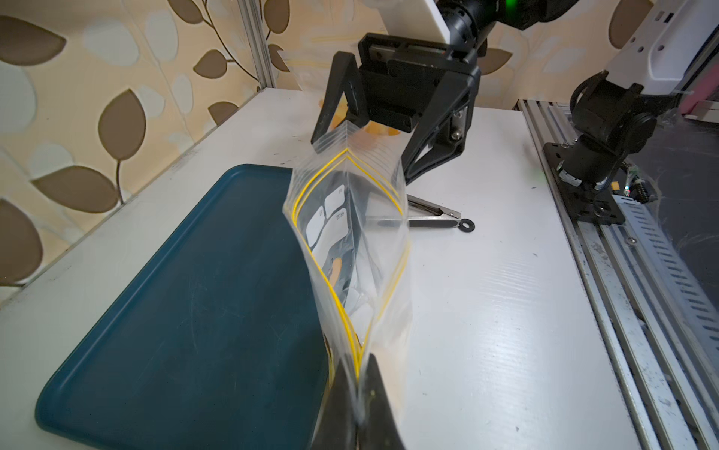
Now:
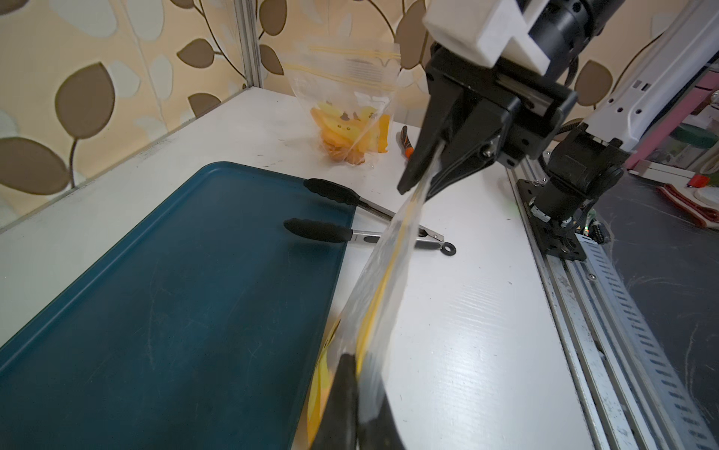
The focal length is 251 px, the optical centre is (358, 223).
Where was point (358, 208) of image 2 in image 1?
[372, 194]
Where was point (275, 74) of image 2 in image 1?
[285, 72]
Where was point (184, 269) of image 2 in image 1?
[216, 266]
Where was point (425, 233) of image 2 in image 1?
[440, 212]
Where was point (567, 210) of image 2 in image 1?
[600, 171]
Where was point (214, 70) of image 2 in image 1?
[228, 78]
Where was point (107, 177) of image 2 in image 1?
[147, 191]
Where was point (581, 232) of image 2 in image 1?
[620, 193]
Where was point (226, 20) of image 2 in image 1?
[234, 27]
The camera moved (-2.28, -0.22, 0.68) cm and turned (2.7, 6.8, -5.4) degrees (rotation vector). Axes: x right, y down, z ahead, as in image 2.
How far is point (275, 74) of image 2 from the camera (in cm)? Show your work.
Match in image 1: (285, 72)
Lens distortion: small, but non-square pixels can throw off triangulation
Estimated depth ~ 73.4 cm
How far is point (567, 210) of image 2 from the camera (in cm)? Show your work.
Match in image 1: (600, 171)
Lens distortion: small
Without the rotation = (600, 171) rotated by (-2.7, -6.8, 5.4) degrees = (550, 207)
Shift in x = 550 - 567 = -17 px
Pixels from centre = 550 - 358 = 192 px
Depth = (focal length * move right - pixels from centre * move ahead) / shift = (251 * (-2.28) - 192 * 0.68) / (-17) = (-572.28 - 130.56) / (-17) = -702.84 / (-17) = 41.3 cm
